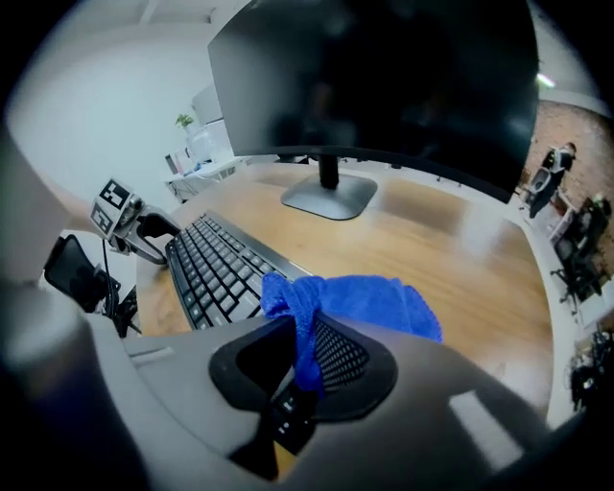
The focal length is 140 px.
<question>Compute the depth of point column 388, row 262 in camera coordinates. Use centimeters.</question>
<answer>Point column 388, row 262 sits about 17.0 centimeters away.</answer>
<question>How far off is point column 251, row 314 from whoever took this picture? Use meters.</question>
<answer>Roughly 0.130 meters from the viewpoint.</answer>
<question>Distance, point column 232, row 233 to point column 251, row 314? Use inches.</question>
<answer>5.7 inches or so.</answer>
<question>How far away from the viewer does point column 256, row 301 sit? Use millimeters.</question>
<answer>Depth: 138 millimeters.</answer>
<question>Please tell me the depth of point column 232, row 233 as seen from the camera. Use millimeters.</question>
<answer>Close to 224 millimeters.</answer>
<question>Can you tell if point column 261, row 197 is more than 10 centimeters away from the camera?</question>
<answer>Yes</answer>
